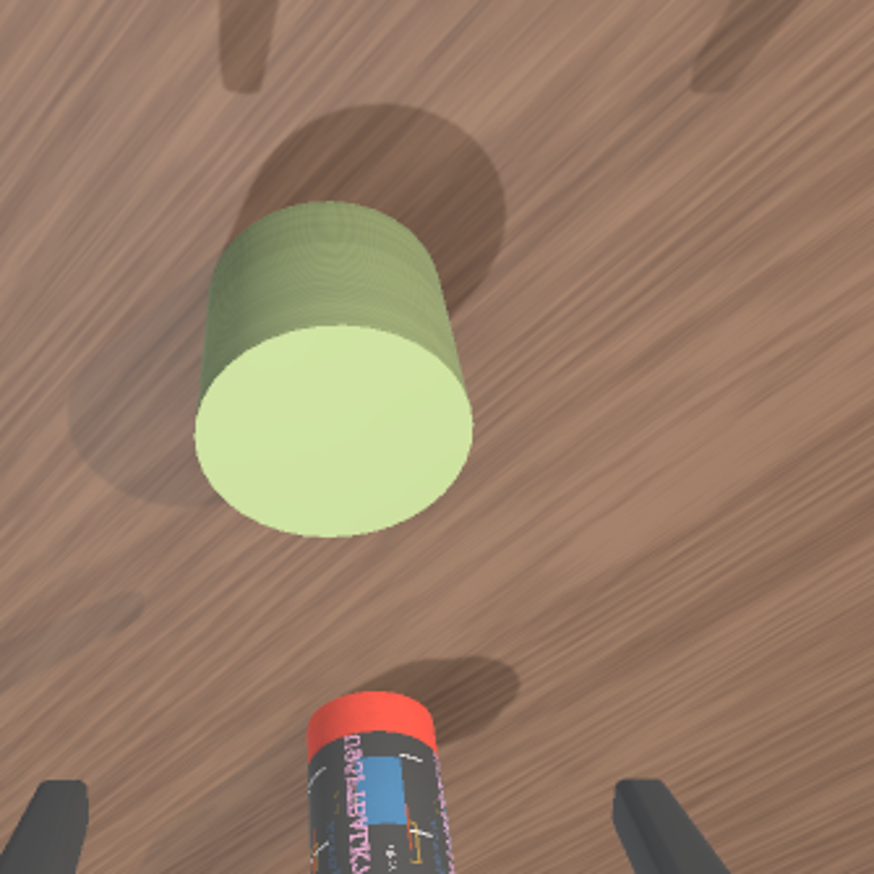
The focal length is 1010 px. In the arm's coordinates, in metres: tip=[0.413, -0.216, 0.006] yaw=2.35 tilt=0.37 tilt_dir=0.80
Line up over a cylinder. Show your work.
Cylinder: at (330, 374)
Going straight down, the gripper lands at: (329, 449)
Error right in the picture ≈ -0.001 m
Error up in the picture ≈ 0.019 m
Picture right, in the arm's axes = (cos(yaw), sin(yaw)) = (cos(2.35), sin(2.35)) = (-0.703, 0.711)
Picture up, in the arm's axes = (-sin(yaw), cos(yaw)) = (-0.711, -0.703)
Move = error right · picture right + error up · picture up = -0.001 · (-0.703, 0.711) + 0.019 · (-0.711, -0.703) = (-0.013, -0.014) m
Goal = tip + move = (0.413, -0.216) + (-0.013, -0.014) = (0.400, -0.230) m
Length of the move = √((-0.013)² + (-0.014)²) = 0.019 m
Lined up already (within 0.02 m)? 0.019 < 0.02, so yes
